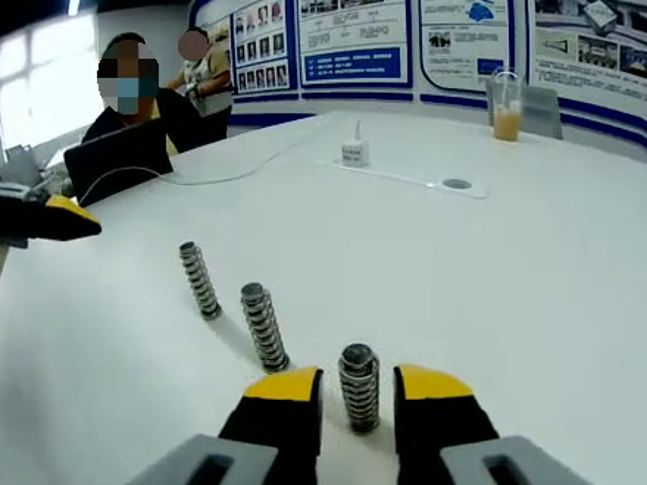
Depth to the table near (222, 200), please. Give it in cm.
About 41.2 cm.
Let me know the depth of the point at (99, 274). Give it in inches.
About 10.7 in.
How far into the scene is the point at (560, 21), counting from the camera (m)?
About 1.061 m.
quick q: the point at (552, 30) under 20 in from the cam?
No.
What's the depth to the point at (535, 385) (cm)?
About 13.0 cm.
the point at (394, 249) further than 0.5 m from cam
No.
